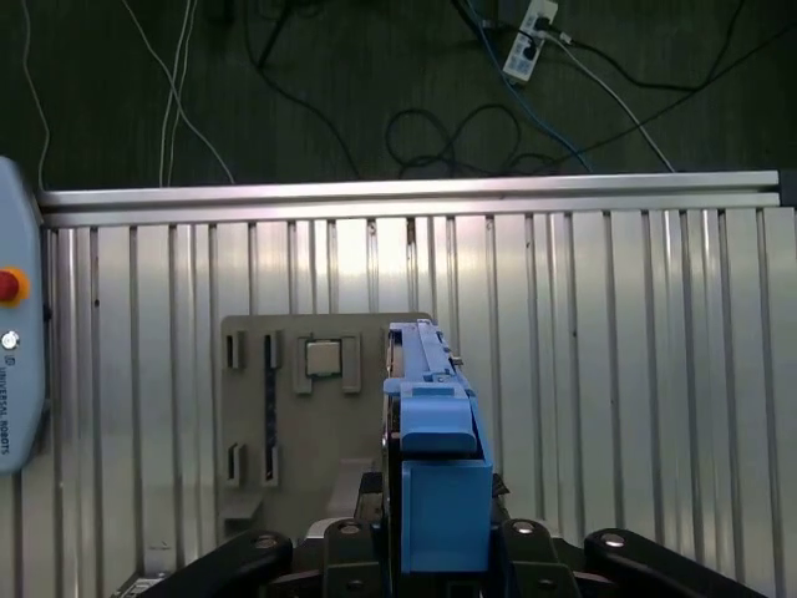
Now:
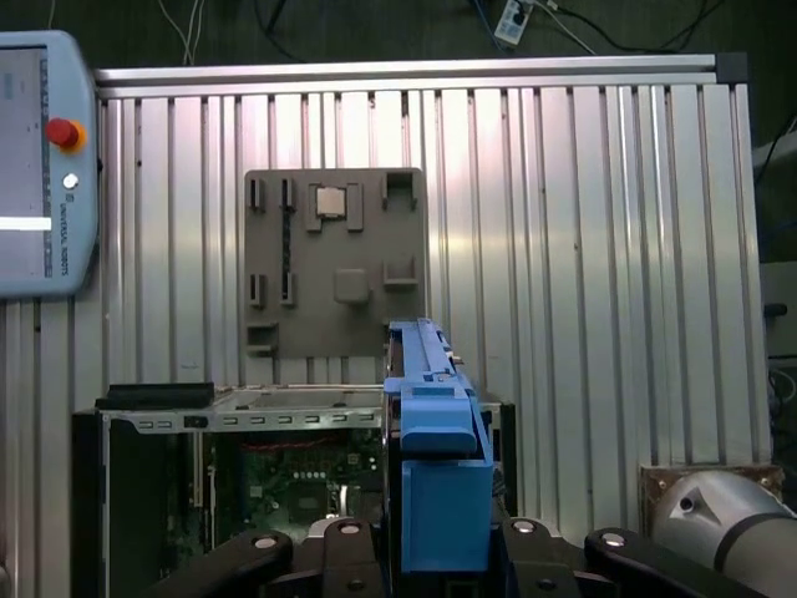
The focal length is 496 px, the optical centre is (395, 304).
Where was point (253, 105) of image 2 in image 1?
[231, 235]
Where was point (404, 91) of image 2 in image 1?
[410, 217]
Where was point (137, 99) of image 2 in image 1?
[93, 227]
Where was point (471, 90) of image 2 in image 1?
[490, 215]
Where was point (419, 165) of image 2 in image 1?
[427, 307]
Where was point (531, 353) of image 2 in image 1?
[559, 530]
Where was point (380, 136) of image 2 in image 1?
[381, 273]
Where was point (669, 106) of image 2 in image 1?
[723, 234]
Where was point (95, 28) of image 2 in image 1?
[73, 64]
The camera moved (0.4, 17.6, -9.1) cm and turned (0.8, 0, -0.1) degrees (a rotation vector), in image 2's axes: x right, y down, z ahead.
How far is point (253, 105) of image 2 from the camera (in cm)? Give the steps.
Same point in image 1: (231, 235)
Lens distortion: small
With the camera's turn undone = (231, 235) rotated by (-0.8, 0, 0.1) degrees = (231, 242)
Parallax in y = 242 - 105 = 137 px
Pixels from centre = 242 - 304 = -62 px
Depth = (focal length × move down - pixels from centre × move ahead) / parallax = (496 × 17.6 - (-62) × (-9.1)) / 137 = (8729.6 - 564.2) / 137 = 8165.4 / 137 = 59.6 cm
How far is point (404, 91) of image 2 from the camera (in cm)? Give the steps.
Same point in image 1: (410, 217)
Lens distortion: small
With the camera's turn undone = (410, 217) rotated by (-0.8, 0, 0.1) degrees = (410, 224)
Parallax in y = 224 - 91 = 133 px
Pixels from centre = 224 - 304 = -80 px
Depth = (focal length × move down - pixels from centre × move ahead) / parallax = (496 × 17.6 - (-80) × (-9.1)) / 133 = (8729.6 - 728) / 133 = 8001.6 / 133 = 60.2 cm
